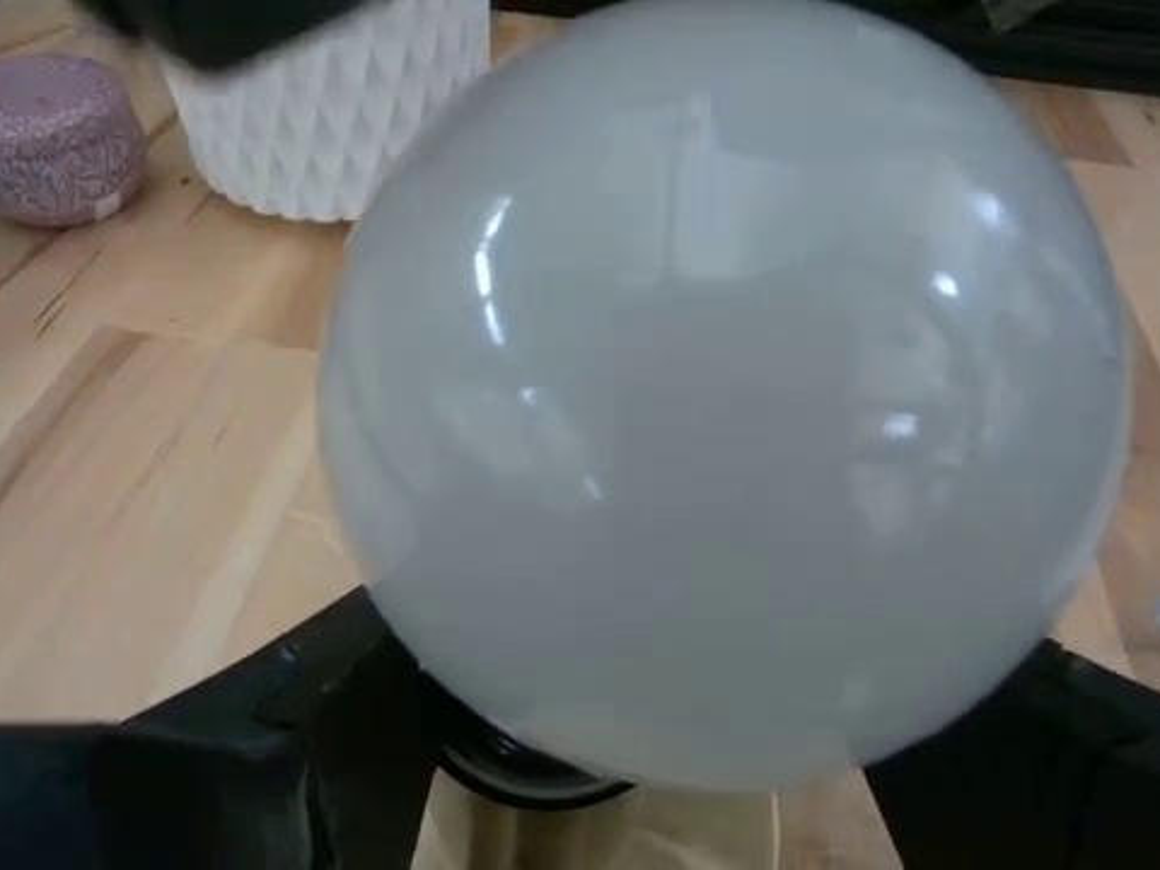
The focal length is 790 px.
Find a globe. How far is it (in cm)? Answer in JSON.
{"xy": [726, 354], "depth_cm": 5.4}
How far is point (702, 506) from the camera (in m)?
0.054
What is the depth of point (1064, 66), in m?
0.395
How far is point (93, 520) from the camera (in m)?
0.204
